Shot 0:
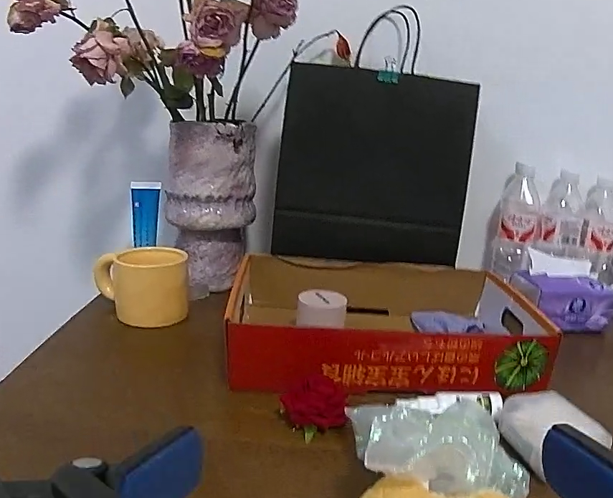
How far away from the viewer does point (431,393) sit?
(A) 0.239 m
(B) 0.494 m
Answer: B
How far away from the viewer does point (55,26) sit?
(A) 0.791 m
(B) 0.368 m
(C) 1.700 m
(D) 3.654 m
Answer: A
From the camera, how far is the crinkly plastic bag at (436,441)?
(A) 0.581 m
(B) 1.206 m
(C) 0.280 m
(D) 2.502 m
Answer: C
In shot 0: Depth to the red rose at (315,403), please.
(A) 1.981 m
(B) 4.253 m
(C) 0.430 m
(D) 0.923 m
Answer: C
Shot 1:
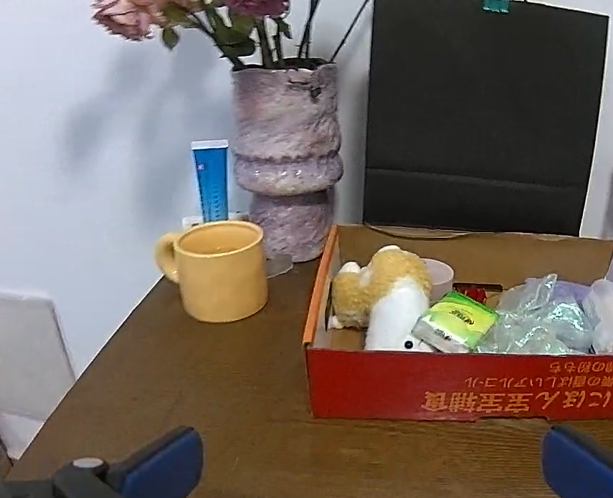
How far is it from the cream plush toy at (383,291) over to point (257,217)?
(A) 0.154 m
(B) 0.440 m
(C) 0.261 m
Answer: C
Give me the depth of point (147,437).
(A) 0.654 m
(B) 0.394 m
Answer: B
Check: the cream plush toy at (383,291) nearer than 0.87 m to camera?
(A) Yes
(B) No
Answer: A
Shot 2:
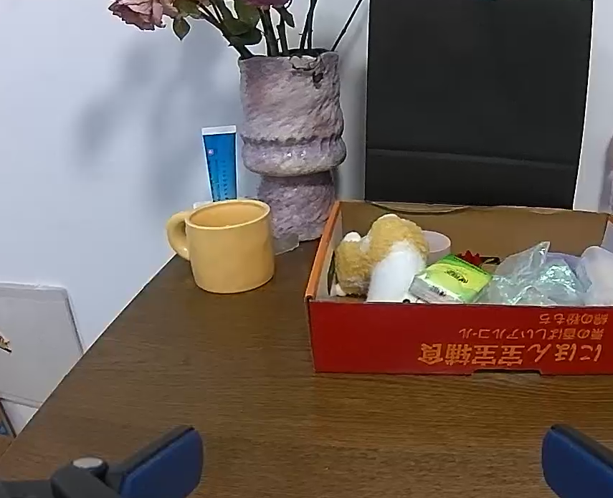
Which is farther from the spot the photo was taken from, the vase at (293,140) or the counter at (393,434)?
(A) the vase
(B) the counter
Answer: A
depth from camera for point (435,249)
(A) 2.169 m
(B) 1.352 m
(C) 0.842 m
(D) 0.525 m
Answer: D
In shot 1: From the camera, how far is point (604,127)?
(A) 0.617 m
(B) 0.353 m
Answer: A
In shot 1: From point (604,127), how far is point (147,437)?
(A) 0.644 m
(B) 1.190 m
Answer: A
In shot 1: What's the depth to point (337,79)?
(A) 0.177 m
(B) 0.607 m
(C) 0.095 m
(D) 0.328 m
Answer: B
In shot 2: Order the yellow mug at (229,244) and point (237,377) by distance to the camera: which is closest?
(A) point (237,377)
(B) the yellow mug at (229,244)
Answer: A
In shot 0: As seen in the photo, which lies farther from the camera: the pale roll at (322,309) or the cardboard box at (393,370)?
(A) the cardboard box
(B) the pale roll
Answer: B
